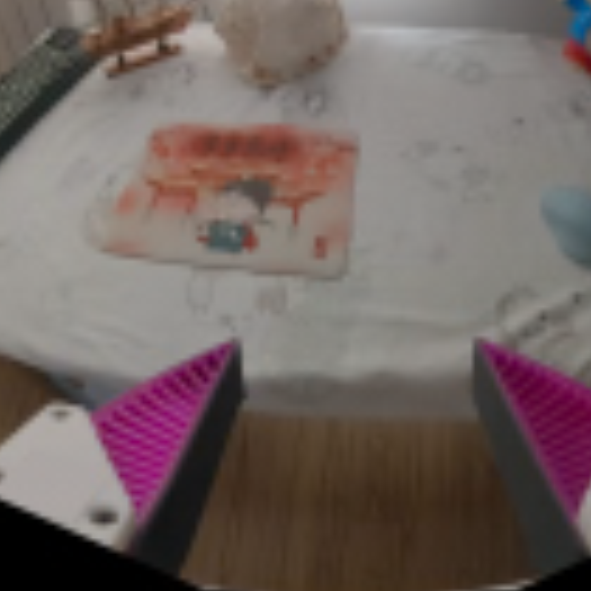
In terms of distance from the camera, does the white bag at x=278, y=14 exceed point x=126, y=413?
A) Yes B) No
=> A
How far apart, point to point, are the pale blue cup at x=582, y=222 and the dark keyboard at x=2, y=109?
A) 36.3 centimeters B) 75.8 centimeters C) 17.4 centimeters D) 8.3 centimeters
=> B
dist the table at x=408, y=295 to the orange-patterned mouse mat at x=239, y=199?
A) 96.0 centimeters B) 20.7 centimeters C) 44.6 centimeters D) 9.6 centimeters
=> B
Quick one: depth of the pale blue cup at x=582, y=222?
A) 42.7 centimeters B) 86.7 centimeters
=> A
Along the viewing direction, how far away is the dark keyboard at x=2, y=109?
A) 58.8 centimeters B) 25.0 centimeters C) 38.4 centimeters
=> A
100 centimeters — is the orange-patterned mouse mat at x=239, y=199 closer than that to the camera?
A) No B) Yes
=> B
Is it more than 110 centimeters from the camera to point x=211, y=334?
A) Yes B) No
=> B
